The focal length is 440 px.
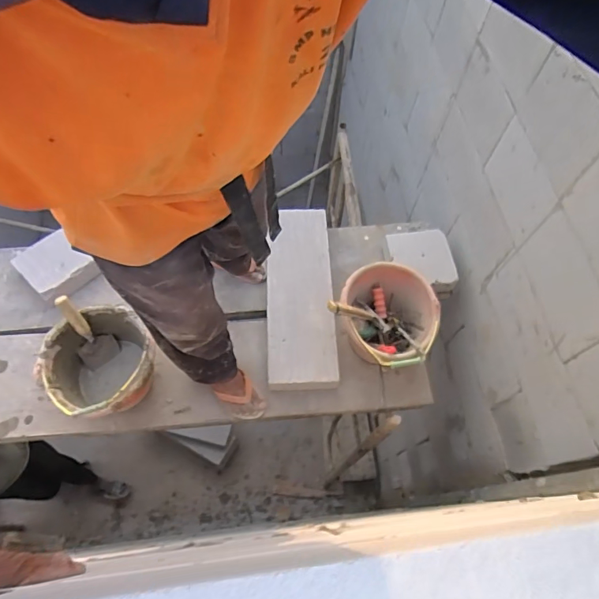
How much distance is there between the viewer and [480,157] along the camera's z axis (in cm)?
134.8

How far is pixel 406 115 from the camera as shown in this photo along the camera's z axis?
1975 mm

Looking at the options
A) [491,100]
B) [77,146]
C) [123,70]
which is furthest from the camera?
[491,100]

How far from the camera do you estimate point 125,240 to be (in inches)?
21.30

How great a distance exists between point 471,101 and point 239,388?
45.10 inches

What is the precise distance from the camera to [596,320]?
932 mm

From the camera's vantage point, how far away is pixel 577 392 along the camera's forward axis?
100.2 centimetres

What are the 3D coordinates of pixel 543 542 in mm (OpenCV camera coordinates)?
(172, 171, 307)

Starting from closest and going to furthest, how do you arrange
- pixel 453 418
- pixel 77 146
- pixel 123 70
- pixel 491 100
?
1. pixel 123 70
2. pixel 77 146
3. pixel 491 100
4. pixel 453 418

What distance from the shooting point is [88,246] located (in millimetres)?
555

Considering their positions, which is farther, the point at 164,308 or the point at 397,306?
the point at 397,306

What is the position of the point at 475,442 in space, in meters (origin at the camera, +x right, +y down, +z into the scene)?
(0.630, 0.510, 1.558)

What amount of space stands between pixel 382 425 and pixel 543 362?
491 mm

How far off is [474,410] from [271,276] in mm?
860

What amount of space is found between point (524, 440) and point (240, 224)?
1.115 meters

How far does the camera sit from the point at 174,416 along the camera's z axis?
1280 mm

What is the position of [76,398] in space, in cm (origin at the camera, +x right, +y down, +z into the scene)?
(-61.9, 27.5, 120.9)

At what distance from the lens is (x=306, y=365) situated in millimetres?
1277

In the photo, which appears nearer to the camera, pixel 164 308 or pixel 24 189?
pixel 24 189

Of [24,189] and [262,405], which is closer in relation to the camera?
[24,189]

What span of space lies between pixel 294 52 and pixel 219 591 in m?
0.357

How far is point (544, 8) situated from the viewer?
0.275 metres

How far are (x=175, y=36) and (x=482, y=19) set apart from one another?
56.16 inches
